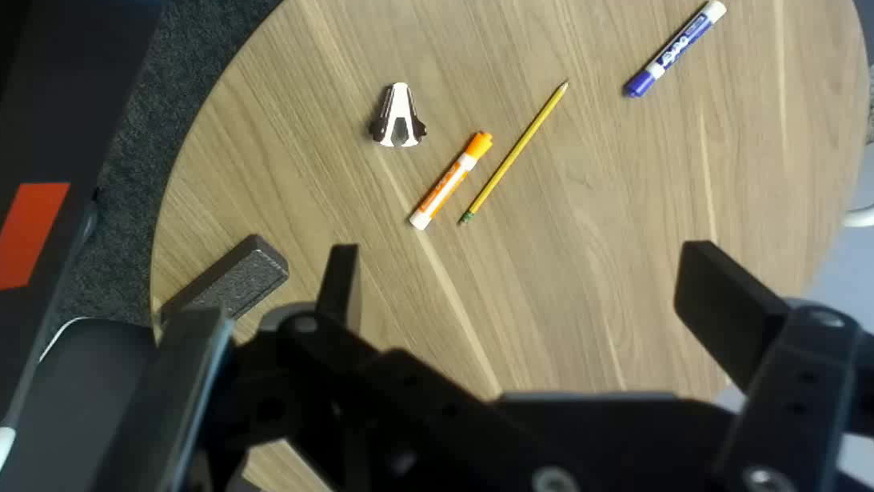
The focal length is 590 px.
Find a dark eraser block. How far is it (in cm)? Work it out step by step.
Location: (233, 279)
Edge pixels: (205, 270), (242, 315)
Size in the image = √((242 − 205)² + (315 − 270)²) = 58 px
Physical size ≈ 5.8 cm
Distance = focal length × physical size ÷ size in the image = 590 × 5.8 ÷ 58 = 59.0 cm
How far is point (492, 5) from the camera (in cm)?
52.5
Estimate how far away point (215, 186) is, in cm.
53.5
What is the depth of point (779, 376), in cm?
9.3
